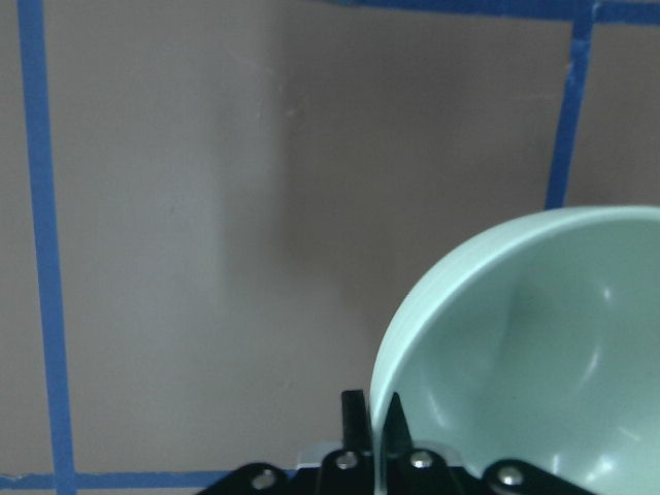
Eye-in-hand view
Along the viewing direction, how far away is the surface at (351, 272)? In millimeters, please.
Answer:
241 millimeters
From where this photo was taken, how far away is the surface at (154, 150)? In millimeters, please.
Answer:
220 millimeters
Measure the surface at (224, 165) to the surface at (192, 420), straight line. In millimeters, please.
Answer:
133 millimeters
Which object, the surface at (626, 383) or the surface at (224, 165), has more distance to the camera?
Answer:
the surface at (224, 165)
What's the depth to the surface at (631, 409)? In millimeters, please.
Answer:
180 millimeters
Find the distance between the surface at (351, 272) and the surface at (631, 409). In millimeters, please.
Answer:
130 millimeters
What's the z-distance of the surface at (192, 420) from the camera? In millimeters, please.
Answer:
250 millimeters
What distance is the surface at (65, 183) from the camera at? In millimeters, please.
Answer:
219 millimeters
